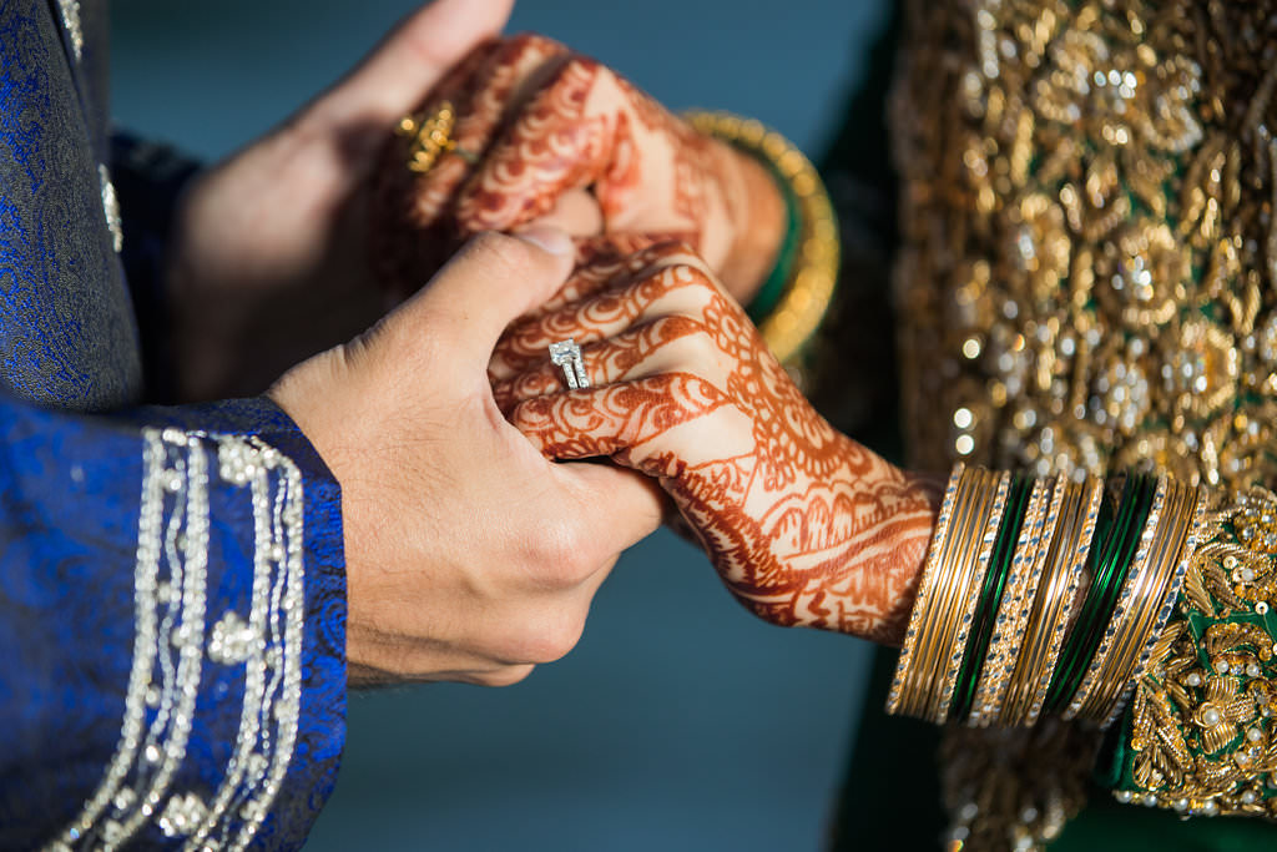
lens-to-green glass bangle at (x=990, y=598) distance	320 millimeters.
nearest pick (the stack of gold bangle at (x=1034, y=593), pixel (x=1131, y=448))	The stack of gold bangle at (x=1034, y=593).
est. distance the gold bangle at (x=969, y=590) to the green glass bangle at (x=990, y=598)	6 millimeters.
the gold bangle at (x=969, y=590) depth estimate	318 millimeters.
depth reading for pixel (x=1260, y=726)	307 millimeters.
pixel (x=708, y=353) distance to camera	309 millimeters.
estimated 3D distance, pixel (x=824, y=484) to the stack of gold bangle at (x=1034, y=593)	57 millimeters.
